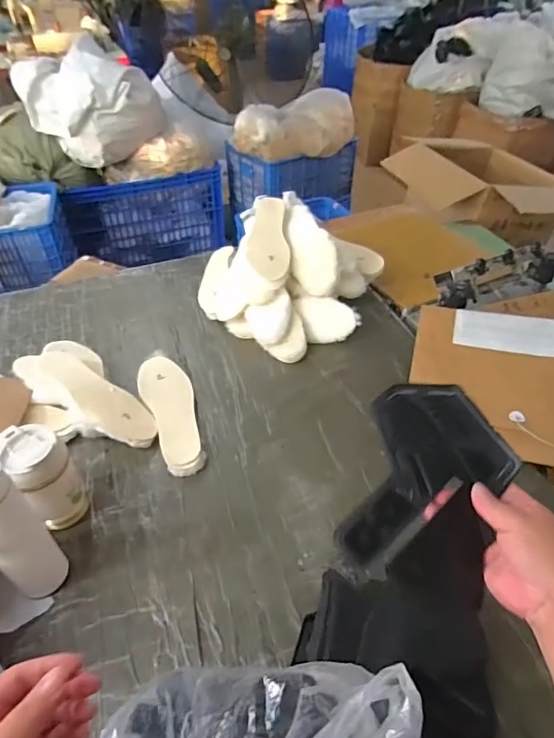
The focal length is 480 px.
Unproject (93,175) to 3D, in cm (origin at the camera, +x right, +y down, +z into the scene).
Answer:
(-78.8, -83.4, 204.2)

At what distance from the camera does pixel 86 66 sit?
1.809m

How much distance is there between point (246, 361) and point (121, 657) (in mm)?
522

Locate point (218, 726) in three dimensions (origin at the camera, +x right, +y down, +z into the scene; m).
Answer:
(-0.046, 0.280, 0.372)

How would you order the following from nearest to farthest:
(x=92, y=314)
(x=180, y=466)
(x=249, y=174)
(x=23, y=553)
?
(x=23, y=553) < (x=180, y=466) < (x=92, y=314) < (x=249, y=174)

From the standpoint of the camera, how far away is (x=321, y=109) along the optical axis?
214.3cm

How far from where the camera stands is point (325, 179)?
2319mm

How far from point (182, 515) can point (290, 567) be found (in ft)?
0.592

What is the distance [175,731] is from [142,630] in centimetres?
22.4

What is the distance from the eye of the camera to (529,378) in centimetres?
81.3

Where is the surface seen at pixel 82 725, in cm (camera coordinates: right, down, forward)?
(-13.7, 25.1, 33.5)

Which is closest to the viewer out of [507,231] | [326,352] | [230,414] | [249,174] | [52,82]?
[230,414]

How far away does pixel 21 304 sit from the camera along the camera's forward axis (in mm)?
1064

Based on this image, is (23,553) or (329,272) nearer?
(23,553)

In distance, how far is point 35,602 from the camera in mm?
617

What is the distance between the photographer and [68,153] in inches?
76.23

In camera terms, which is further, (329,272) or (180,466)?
(329,272)

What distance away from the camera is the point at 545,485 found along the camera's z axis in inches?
27.87

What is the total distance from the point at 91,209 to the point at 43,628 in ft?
6.281

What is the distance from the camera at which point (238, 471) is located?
757 mm

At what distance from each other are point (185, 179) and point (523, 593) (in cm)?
219.6

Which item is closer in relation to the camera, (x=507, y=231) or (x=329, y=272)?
(x=329, y=272)

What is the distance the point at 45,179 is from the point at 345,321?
1.612 m
